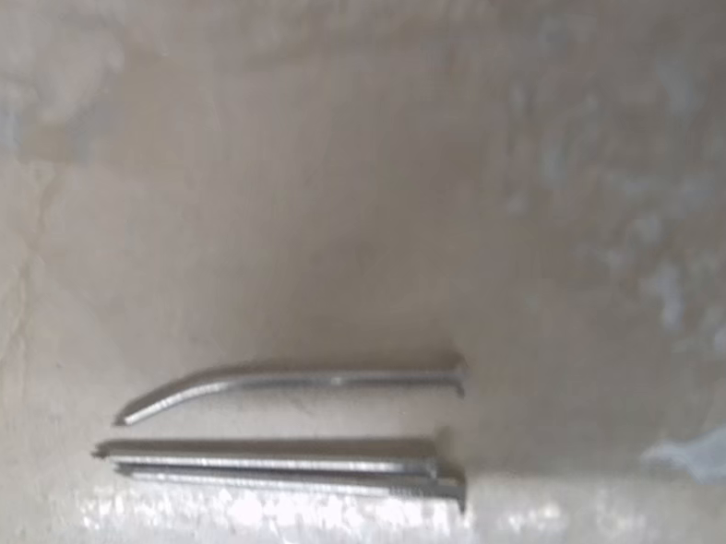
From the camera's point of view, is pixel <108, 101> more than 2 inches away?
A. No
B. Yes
B

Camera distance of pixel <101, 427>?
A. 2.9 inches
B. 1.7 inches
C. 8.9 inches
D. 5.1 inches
D

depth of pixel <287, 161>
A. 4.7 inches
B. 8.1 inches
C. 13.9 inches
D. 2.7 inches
A

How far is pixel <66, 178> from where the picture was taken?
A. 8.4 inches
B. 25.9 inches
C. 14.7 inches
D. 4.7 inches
D

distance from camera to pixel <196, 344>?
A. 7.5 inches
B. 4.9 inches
B

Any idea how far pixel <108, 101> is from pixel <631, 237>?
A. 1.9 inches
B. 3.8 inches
B

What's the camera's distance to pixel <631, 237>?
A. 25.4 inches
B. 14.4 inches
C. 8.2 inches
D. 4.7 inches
D

